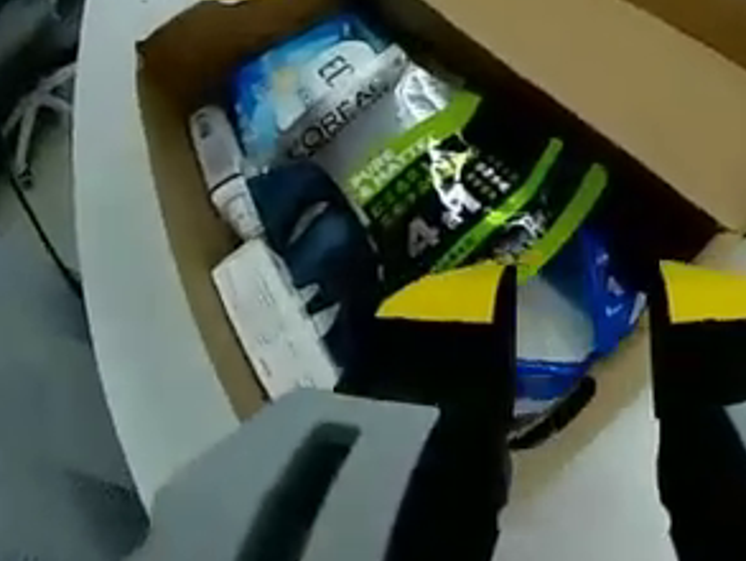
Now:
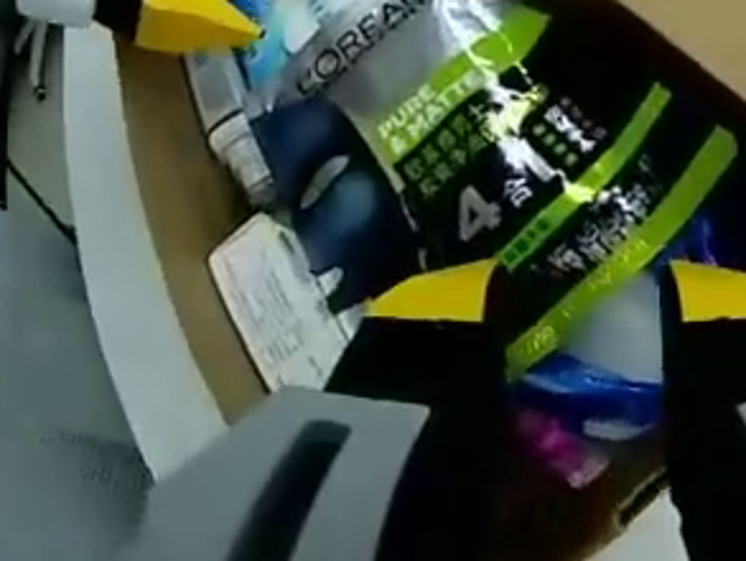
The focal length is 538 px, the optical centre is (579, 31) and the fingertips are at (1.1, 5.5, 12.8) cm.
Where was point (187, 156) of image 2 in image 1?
[194, 203]
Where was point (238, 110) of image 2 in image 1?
[236, 174]
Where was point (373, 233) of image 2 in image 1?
[344, 256]
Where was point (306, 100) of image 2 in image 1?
[295, 164]
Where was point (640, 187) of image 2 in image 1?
[541, 212]
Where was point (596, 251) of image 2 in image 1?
[508, 259]
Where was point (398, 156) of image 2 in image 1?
[365, 200]
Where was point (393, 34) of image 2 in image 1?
[364, 114]
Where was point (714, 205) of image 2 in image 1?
[592, 222]
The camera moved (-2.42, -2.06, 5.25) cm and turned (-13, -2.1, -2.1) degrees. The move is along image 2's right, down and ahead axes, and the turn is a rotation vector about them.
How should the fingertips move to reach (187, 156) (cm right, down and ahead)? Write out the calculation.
Same point in image 1: (194, 203)
Lens distortion: too large to triangulate
Depth by eye ~ 16.7 cm
Right of the camera ~ -15.5 cm
Down from the camera ~ 5.0 cm
Offset = (right, down, depth) - fingertips = (-15.5, 5.0, 16.7) - (1.1, 5.5, 12.8) = (-16.6, -0.5, 3.9) cm
Between the fingers? no
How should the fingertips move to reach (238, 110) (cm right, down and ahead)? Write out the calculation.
Same point in image 1: (236, 174)
Lens distortion: too large to triangulate
Depth by eye ~ 20.3 cm
Right of the camera ~ -15.2 cm
Down from the camera ~ 3.5 cm
Offset = (right, down, depth) - fingertips = (-15.2, 3.5, 20.3) - (1.1, 5.5, 12.8) = (-16.3, -2.0, 7.5) cm
Between the fingers? no
